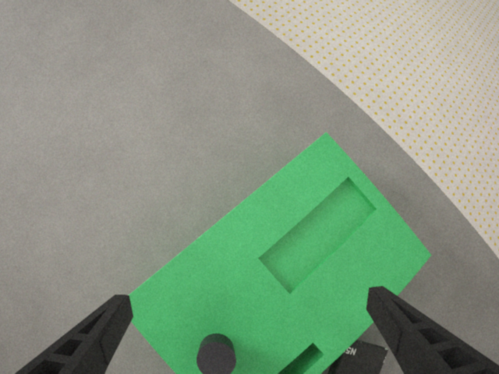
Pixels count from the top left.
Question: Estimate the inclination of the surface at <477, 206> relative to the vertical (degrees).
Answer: 90 degrees

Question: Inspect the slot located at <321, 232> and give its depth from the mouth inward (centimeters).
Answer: 0.5 centimeters

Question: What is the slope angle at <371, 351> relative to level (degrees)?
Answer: 0 degrees

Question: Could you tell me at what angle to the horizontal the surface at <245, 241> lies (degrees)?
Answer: 0 degrees

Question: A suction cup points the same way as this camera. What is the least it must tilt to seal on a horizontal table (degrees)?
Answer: 15 degrees

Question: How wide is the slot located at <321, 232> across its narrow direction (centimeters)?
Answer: 2.8 centimeters

